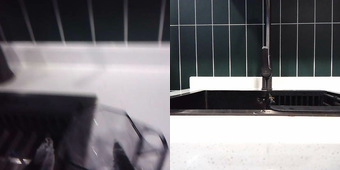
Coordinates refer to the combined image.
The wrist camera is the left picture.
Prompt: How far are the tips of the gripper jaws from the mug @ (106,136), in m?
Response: Around 0.224 metres.

